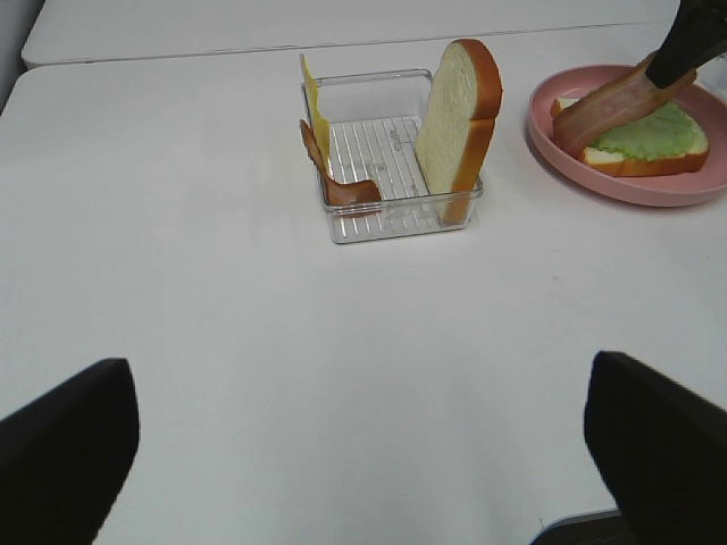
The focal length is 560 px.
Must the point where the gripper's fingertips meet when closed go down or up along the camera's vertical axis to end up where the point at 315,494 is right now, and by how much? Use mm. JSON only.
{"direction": "down", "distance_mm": 119}

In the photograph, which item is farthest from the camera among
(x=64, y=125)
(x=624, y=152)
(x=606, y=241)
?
(x=64, y=125)

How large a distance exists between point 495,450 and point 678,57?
1.107ft

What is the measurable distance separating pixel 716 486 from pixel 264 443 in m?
0.318

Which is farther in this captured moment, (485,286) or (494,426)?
(485,286)

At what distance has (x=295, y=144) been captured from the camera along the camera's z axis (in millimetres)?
569

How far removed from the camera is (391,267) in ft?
1.522

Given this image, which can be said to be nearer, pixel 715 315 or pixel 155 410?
pixel 155 410

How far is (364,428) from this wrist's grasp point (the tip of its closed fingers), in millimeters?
266

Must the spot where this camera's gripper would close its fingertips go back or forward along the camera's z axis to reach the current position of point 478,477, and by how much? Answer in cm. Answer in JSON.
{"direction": "forward", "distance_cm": 23.1}

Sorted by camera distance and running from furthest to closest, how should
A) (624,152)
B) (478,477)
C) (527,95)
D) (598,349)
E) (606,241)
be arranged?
(527,95)
(624,152)
(606,241)
(598,349)
(478,477)

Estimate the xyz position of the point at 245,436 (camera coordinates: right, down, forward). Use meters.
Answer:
(-0.075, 0.123, 0.367)

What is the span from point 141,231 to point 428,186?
0.259 m

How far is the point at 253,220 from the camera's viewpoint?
0.497 meters

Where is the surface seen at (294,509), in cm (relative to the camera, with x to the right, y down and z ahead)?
(-4.0, 15.6, 33.8)

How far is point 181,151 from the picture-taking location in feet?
1.834

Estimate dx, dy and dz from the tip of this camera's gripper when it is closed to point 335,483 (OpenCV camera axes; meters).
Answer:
(-0.016, 0.114, 0.227)

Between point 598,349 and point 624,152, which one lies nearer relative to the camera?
point 598,349

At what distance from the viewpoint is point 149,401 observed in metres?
0.382

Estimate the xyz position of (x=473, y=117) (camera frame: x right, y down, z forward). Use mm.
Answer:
(83, -97, 418)

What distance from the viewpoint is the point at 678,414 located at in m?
0.091

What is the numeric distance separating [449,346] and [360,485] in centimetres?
11.9

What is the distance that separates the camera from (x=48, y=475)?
89mm

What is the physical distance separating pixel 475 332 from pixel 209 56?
0.473 m

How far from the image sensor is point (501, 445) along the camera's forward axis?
36.5cm

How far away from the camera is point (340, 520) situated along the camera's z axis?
0.334 m

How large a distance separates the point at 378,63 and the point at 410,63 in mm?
38
